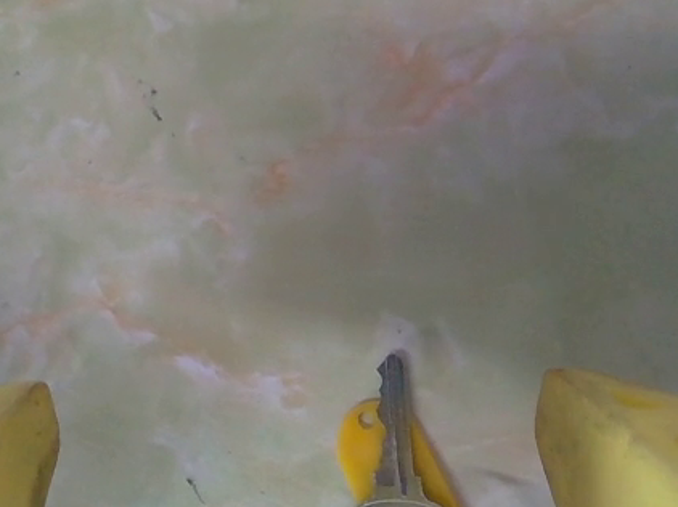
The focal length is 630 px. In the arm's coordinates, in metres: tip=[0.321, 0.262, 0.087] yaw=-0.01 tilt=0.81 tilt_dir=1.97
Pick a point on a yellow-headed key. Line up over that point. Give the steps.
Yellow-headed key: at (391, 419)
Spot straight below the gripper: (405, 383)
Gap right in the image ≈ -0.004 m
Gap up in the image ≈ -0.009 m
Image right, in the arm's axes = (cos(yaw), sin(yaw)) = (cos(-0.01), sin(-0.01)) = (1.000, -0.010)
Image up, in the arm's axes = (-sin(yaw), cos(yaw)) = (0.010, 1.000)
Move = gap right * image right + gap up * image up = -0.004 * (1.000, -0.010) + (-0.009) * (0.010, 1.000) = (-0.004, -0.009) m
Target = tip + move = (0.321, 0.262) + (-0.004, -0.009) = (0.317, 0.253) m
Distance to move = sqrt((-0.004)^2 + (-0.009)^2) = 0.010 m
Already lined up (within 0.02 m)? 0.010 < 0.02, so yes
